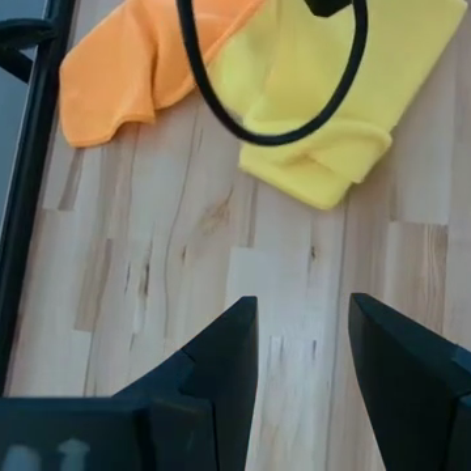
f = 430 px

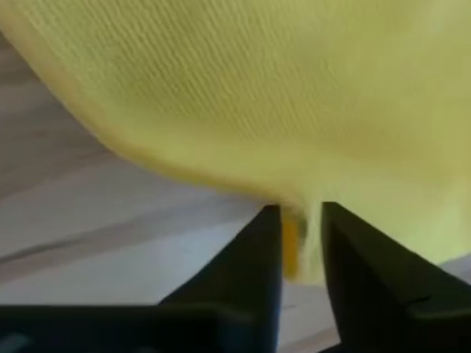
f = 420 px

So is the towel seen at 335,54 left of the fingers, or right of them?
right
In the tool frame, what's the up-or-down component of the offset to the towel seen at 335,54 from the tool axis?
up: 39mm
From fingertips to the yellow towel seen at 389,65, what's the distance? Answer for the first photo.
282mm
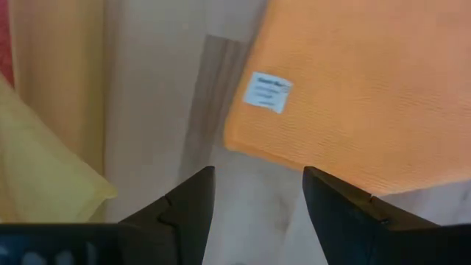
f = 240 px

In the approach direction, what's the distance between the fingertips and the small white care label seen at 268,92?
57mm
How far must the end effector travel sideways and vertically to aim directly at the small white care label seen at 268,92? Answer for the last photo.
right: 10mm, up: 26mm
